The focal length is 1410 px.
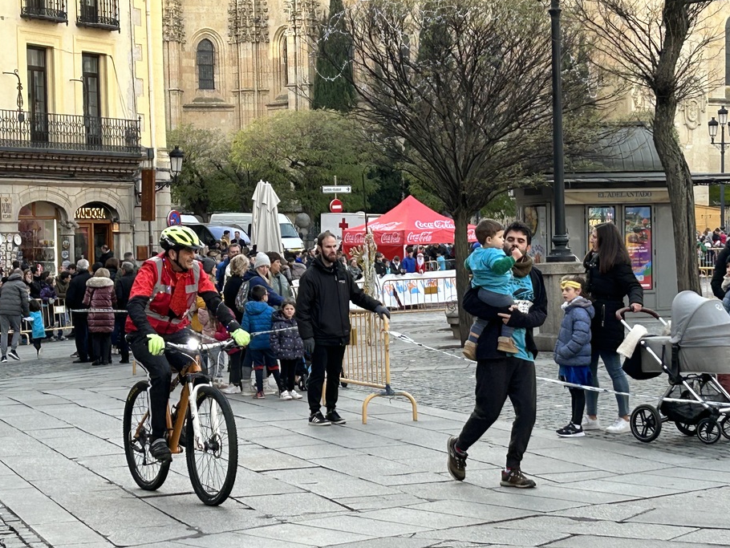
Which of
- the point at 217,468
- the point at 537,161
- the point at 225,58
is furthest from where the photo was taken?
the point at 225,58

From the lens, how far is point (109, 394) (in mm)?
15914

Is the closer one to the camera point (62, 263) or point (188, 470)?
point (188, 470)

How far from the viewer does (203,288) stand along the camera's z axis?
9.32 m

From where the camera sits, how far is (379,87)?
25.3 m

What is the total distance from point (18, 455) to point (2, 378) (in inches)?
355

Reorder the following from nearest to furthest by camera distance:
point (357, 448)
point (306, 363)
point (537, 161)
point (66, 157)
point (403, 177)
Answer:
1. point (357, 448)
2. point (306, 363)
3. point (537, 161)
4. point (66, 157)
5. point (403, 177)

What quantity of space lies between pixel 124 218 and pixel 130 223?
28 centimetres

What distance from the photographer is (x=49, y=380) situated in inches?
736

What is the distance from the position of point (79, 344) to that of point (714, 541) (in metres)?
16.2

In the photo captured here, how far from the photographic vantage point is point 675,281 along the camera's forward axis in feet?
74.7

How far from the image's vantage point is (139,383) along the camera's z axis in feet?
31.1

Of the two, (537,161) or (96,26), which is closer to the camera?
(537,161)

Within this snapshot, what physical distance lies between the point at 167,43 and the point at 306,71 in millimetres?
7570

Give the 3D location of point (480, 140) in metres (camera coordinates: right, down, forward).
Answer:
(2.07, -2.38, 25.26)

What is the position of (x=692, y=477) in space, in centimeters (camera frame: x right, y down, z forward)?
(228, 142, 975)

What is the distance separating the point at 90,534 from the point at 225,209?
5461 centimetres

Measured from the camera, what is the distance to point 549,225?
2315 centimetres

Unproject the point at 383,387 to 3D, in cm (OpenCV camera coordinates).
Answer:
(19, 115, 1430)

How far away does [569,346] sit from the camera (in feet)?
39.3

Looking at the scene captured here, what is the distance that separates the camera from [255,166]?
198 feet

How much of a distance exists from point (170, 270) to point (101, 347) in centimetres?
1281
